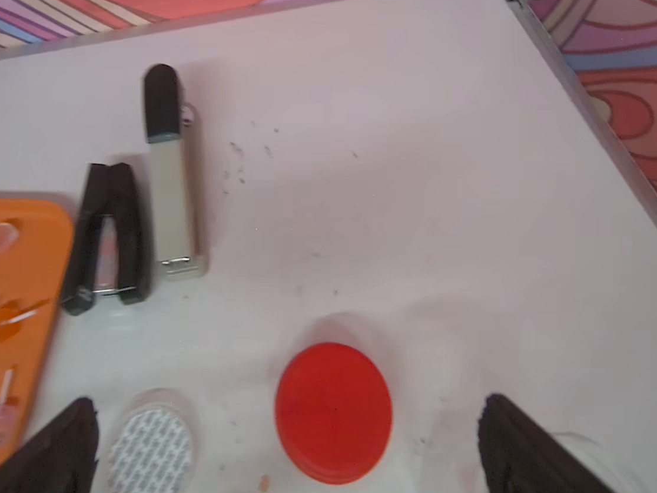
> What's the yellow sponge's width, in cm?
Not in the image
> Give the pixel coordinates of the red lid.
x=332, y=412
